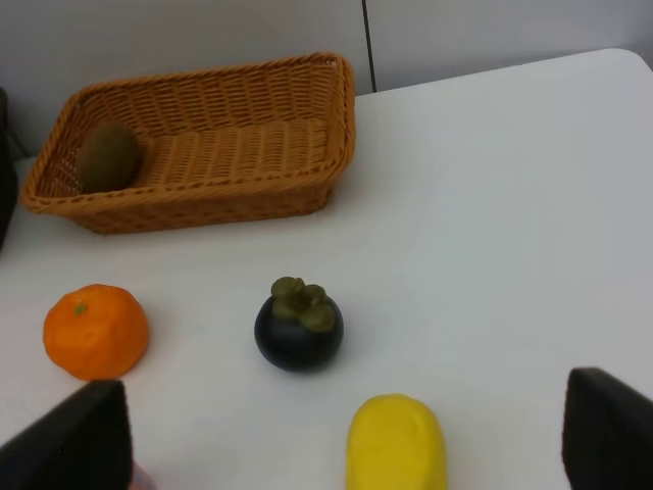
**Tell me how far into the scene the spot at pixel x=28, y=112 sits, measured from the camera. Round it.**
approximately 73 cm

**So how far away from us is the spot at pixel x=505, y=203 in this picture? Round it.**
approximately 54 cm

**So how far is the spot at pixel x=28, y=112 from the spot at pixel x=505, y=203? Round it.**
approximately 55 cm

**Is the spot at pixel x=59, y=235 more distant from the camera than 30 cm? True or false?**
true

